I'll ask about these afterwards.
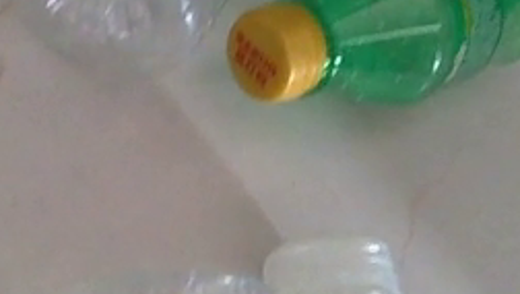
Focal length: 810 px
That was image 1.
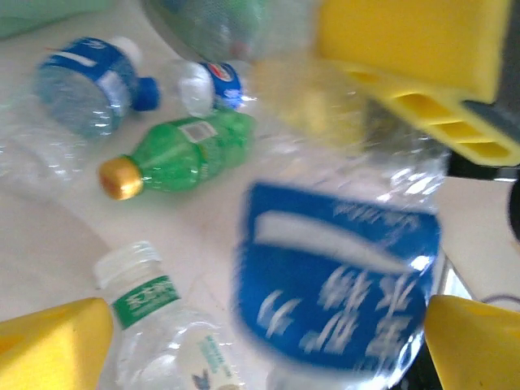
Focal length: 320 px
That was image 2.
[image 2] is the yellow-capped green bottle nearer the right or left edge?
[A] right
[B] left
B

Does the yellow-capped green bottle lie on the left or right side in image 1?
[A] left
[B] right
B

